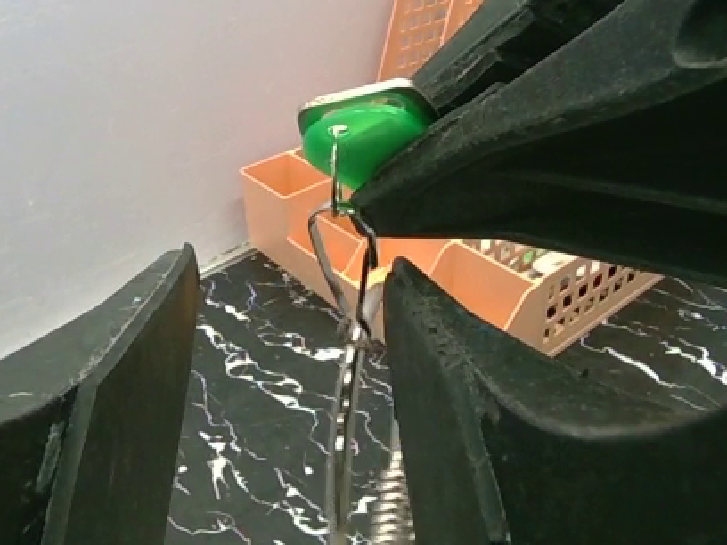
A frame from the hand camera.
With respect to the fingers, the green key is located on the right.
